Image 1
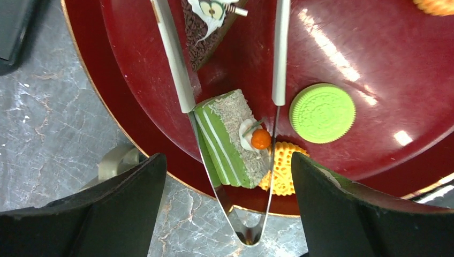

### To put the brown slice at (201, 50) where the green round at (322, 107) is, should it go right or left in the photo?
right

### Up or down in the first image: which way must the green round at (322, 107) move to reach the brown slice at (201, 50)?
up

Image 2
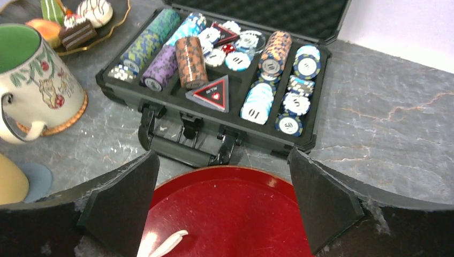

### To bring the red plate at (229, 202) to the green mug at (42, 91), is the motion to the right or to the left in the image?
left

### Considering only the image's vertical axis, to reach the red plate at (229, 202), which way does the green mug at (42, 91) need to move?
down

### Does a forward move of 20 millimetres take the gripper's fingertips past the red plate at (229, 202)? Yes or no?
no

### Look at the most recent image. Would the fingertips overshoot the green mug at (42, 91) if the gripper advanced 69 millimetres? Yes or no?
no

